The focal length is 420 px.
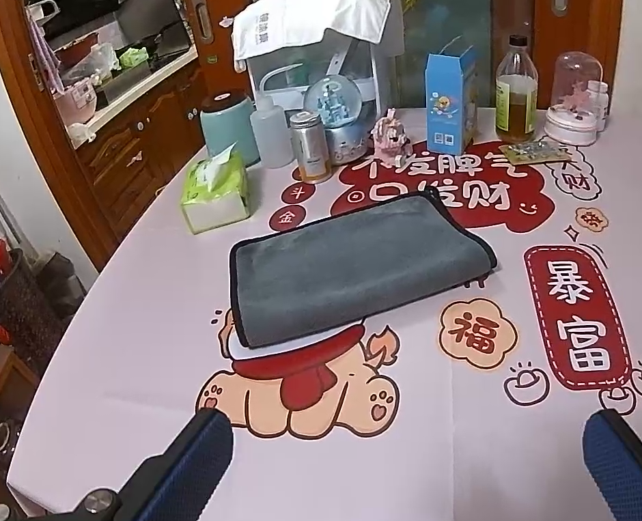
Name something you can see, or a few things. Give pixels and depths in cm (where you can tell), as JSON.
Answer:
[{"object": "glass dome", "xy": [574, 104]}, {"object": "oil bottle", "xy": [515, 94], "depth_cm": 62.8}, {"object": "grey towel", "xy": [352, 268], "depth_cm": 50.0}, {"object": "teal canister", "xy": [229, 125], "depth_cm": 73.1}, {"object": "snow globe", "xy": [341, 108], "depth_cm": 68.3}, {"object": "blue box", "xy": [451, 104], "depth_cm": 63.0}]

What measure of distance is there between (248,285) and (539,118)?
0.67 meters

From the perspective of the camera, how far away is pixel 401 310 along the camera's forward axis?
454 mm

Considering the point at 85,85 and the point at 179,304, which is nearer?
the point at 179,304

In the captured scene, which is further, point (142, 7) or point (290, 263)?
point (142, 7)

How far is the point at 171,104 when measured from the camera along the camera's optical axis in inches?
74.64

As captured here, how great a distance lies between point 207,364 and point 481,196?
0.44 metres

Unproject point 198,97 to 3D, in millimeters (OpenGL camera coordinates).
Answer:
(-697, 881, -2119)

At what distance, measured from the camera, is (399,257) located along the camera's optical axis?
1.619 feet

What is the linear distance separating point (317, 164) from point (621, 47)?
70.2 centimetres

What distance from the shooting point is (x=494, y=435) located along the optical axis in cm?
32.3

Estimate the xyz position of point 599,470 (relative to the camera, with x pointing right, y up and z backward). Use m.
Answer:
(0.072, -0.056, -0.084)

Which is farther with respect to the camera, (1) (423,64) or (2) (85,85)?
(2) (85,85)

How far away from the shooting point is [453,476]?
0.30m

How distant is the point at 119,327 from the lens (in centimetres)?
53.7

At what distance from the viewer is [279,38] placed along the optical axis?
2.246 ft

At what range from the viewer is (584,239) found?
47.6 centimetres

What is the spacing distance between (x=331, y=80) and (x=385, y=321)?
0.43 meters
